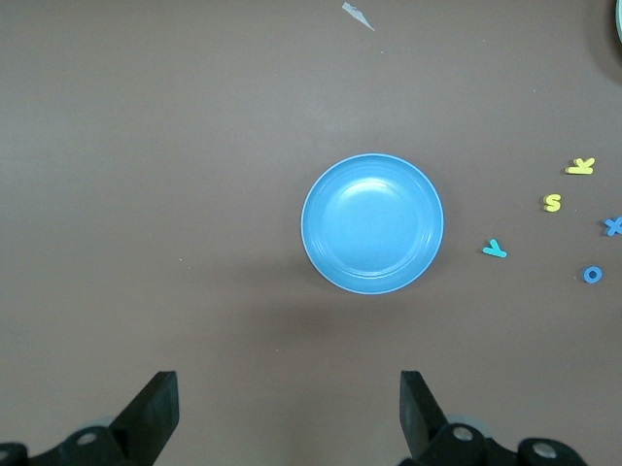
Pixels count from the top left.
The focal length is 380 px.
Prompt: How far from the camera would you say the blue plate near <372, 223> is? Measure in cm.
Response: 54.1 cm

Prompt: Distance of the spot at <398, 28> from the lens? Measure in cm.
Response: 50.5 cm

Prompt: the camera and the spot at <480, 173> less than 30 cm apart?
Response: no

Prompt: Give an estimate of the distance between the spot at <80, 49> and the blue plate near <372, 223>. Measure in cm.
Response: 48.1 cm

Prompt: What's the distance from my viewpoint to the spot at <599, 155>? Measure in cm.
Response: 51.9 cm

